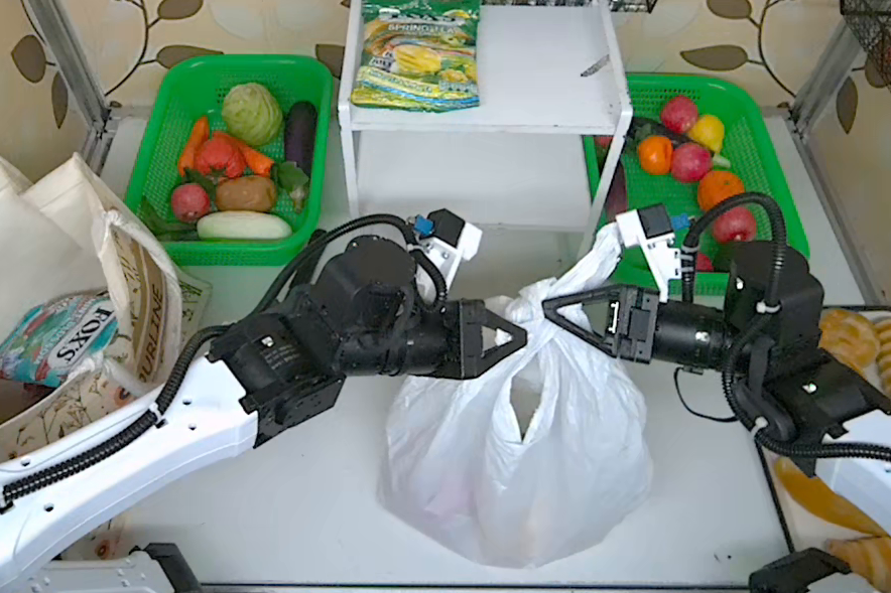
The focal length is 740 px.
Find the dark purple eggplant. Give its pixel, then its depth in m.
(300, 145), 1.123 m
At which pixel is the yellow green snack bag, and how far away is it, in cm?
(418, 54), 78.4 cm
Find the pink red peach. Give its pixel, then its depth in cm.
(691, 162), 108.8 cm
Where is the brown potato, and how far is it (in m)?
(235, 193), 1.045 m
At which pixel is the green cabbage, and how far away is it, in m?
(252, 113), 1.104 m
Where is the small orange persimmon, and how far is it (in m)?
(655, 152), 1.104 m
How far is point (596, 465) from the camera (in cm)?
70.5
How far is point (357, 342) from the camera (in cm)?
58.6
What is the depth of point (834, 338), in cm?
91.9
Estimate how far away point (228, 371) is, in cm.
52.2
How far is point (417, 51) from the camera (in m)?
0.786
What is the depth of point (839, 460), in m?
0.540
